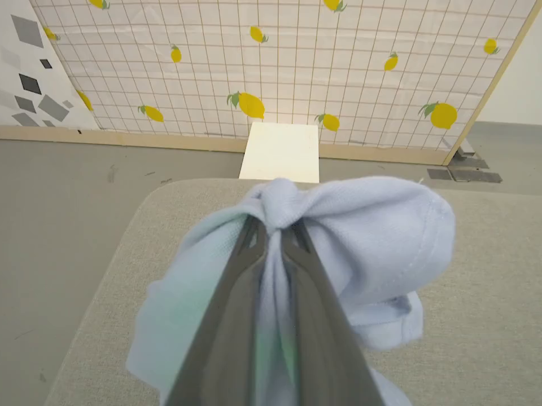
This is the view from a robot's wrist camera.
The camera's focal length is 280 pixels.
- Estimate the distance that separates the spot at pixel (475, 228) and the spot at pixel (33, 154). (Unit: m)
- approximately 1.401 m
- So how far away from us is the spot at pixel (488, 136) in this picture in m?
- approximately 1.069 m
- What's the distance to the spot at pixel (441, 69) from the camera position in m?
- approximately 0.719 m
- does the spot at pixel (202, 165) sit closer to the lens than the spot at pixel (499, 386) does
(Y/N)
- N
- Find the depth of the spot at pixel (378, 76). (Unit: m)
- approximately 0.753 m
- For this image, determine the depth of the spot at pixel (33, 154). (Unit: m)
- approximately 1.027 m
